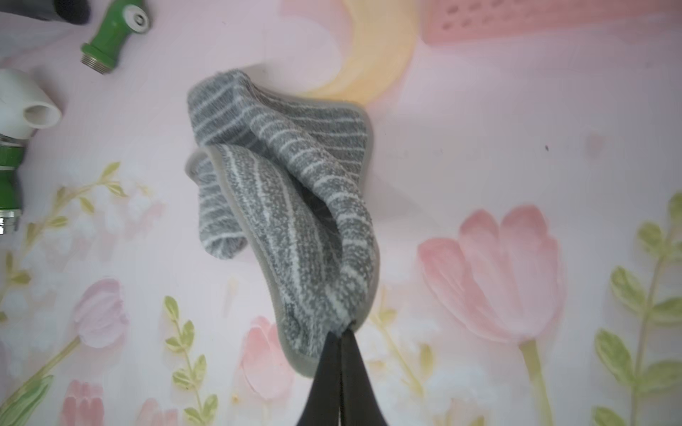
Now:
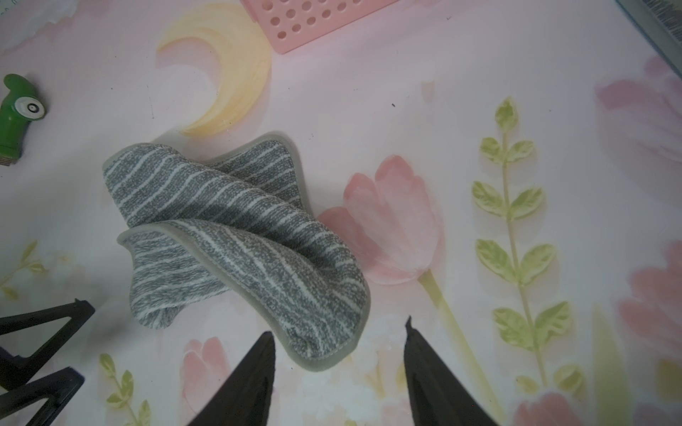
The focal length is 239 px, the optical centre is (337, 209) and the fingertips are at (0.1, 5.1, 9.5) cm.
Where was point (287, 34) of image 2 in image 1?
[453, 27]
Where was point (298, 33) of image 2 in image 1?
[464, 29]
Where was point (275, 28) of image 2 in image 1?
[446, 17]
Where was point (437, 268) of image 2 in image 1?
[544, 342]
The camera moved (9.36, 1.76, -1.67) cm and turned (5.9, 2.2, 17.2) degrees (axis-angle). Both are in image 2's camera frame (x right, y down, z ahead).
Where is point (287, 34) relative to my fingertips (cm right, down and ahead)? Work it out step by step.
In image 1: (453, 27)
Lens distortion: small
Corrected for the turn = (453, 27) rotated by (-5.9, -2.2, -17.2) degrees = (384, 43)
Disparity in x = 384 − 287 = 97 px
Pixels from centre = 384 − 337 = 47 px
Depth = (focal length × move right − pixels from centre × move ahead) ÷ disparity = (239 × 9.36 − 47 × (-1.67)) ÷ 97 = (2237.04 − (-78.49)) ÷ 97 = 2315.53 ÷ 97 = 23.9 cm
Right of the camera ≈ -5.0 cm
Down from the camera ≈ -16.3 cm
Offset = (right, down, depth) − fingertips = (-5.0, -16.3, 23.9) − (0.1, 5.1, 9.5) = (-5.1, -21.4, 14.4) cm
Between the fingers? no
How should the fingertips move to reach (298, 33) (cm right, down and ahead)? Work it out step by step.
In image 1: (464, 29)
Lens distortion: small
Corrected for the turn = (464, 29) rotated by (-5.9, -2.2, -17.2) degrees = (394, 42)
Disparity in x = 394 − 298 = 96 px
Pixels from centre = 394 − 337 = 57 px
Depth = (focal length × move right − pixels from centre × move ahead) ÷ disparity = (239 × 9.36 − 57 × (-1.67)) ÷ 96 = (2237.04 − (-95.19)) ÷ 96 = 2332.23 ÷ 96 = 24.3 cm
Right of the camera ≈ -3.9 cm
Down from the camera ≈ -16.7 cm
Offset = (right, down, depth) − fingertips = (-3.9, -16.7, 24.3) − (0.1, 5.1, 9.5) = (-4.0, -21.8, 14.8) cm
Between the fingers? no
